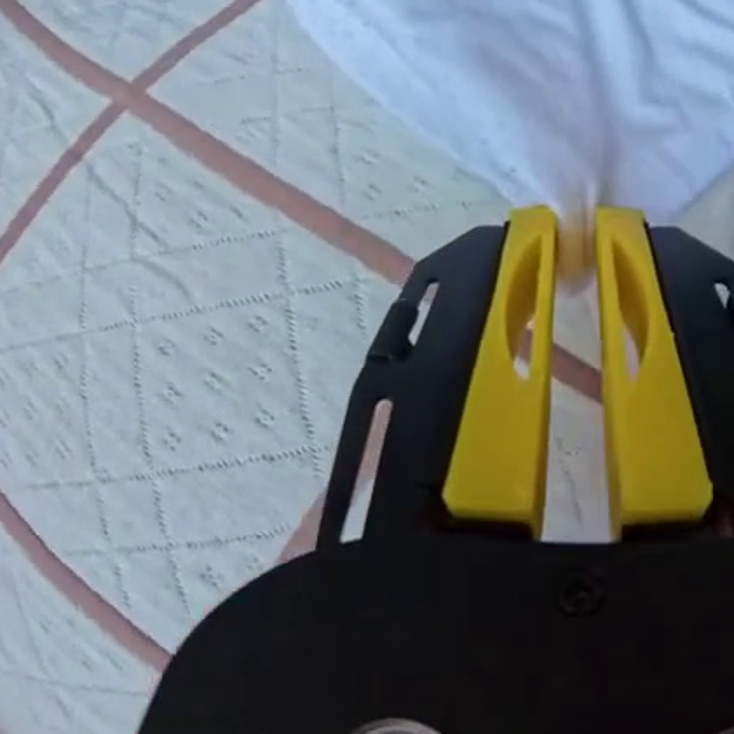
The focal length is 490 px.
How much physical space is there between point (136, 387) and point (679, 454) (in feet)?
0.80

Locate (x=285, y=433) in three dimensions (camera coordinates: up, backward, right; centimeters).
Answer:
(-3.1, -23.8, -3.9)

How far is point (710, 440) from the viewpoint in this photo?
6.2 centimetres

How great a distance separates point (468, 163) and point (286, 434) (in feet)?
0.54

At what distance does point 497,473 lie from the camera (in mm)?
72

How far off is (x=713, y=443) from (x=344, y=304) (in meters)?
0.20

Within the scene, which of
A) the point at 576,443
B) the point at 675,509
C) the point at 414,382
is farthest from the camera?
the point at 576,443

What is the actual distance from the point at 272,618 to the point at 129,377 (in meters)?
0.21

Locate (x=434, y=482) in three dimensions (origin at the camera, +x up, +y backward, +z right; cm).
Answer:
(-1.7, -7.4, 0.9)

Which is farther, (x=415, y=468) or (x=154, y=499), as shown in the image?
(x=154, y=499)

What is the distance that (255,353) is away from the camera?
0.24m

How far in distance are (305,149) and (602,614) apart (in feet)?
0.84

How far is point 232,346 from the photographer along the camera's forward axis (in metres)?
0.24

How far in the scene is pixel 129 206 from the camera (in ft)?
0.85

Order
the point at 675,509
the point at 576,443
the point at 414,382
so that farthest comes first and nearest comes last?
1. the point at 576,443
2. the point at 414,382
3. the point at 675,509

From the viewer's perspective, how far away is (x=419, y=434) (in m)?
0.08

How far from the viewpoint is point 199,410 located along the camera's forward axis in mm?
242

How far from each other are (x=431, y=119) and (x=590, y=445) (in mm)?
194

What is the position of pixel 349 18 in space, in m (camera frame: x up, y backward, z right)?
(0.199, -0.246, -0.025)

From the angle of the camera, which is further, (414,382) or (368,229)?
(368,229)

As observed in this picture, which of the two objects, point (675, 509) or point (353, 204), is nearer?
point (675, 509)

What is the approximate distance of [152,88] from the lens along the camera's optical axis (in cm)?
26.9

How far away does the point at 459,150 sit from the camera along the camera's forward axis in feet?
0.80
